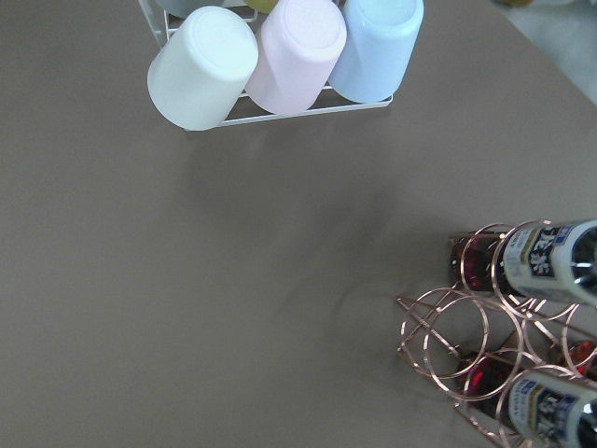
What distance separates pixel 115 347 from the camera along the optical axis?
417 mm

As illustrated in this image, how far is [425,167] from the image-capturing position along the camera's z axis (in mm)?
427

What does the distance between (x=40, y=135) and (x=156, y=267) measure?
0.558 ft

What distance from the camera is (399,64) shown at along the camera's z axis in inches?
12.48

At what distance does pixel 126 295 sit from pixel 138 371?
74 mm

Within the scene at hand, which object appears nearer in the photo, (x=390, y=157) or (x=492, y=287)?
(x=492, y=287)

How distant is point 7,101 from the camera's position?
420mm

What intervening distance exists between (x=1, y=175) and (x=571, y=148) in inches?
22.06

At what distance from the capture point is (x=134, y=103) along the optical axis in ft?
1.383

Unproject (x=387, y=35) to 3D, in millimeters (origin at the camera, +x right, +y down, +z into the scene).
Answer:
(59, -128, 289)

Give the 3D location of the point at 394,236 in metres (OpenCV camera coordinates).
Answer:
(0.093, 0.010, 0.425)

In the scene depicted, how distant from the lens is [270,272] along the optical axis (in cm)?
42.1

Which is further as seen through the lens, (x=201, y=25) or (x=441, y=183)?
(x=441, y=183)

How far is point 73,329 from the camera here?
0.416m

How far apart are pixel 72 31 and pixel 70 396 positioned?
13.92 inches

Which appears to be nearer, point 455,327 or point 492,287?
point 492,287

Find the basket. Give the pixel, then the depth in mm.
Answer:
[485,346], 423 mm

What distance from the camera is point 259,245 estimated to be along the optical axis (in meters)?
0.422
